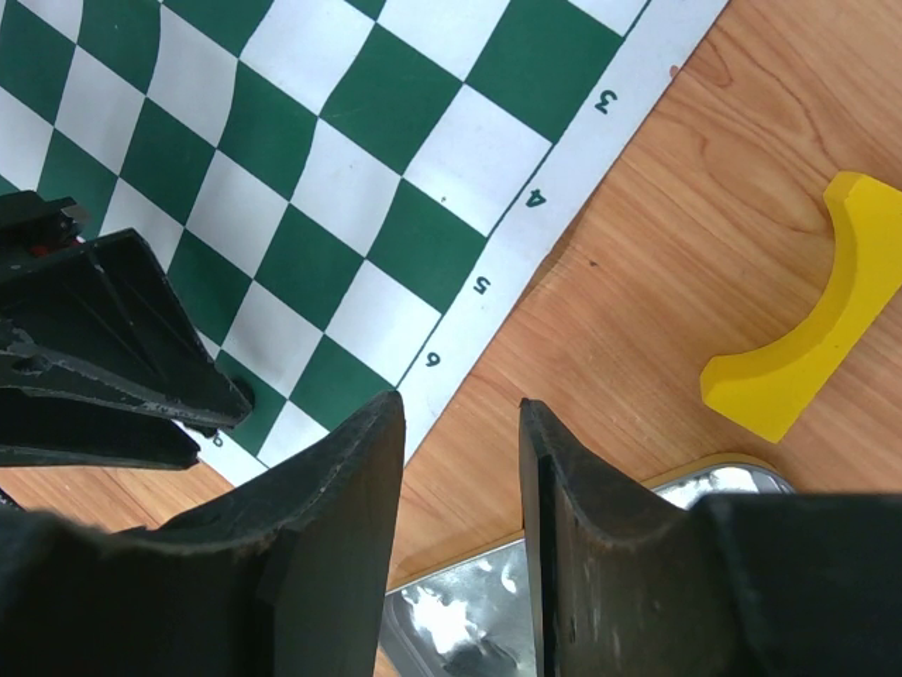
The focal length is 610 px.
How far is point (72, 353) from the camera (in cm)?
18.1
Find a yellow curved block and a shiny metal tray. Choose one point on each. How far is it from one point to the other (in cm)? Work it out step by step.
Yellow curved block: at (760, 384), depth ≈ 17.4 cm
Shiny metal tray: at (457, 633), depth ≈ 26.1 cm
Difference in the image plane ≈ 14.7 cm
Depth difference = 26.1 - 17.4 = 8.7 cm
Straight-line distance = √(difference in the image plane² + depth difference²) = √(14.7² + 8.7²) = 17.1 cm
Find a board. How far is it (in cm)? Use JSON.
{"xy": [350, 151], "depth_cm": 21.7}
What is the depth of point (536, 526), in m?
0.095
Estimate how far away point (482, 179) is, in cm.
20.5
